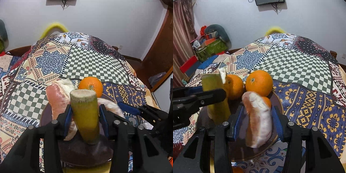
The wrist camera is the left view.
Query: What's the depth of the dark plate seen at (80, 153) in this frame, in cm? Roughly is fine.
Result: Looks like 12 centimetres.
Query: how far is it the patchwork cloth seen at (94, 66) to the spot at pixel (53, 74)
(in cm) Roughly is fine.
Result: Around 16 centimetres.
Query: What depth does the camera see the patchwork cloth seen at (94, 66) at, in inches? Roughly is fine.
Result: Depth: 13 inches.
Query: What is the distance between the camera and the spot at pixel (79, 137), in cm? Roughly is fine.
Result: I'd estimate 14 centimetres.
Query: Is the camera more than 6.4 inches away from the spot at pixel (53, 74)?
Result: Yep
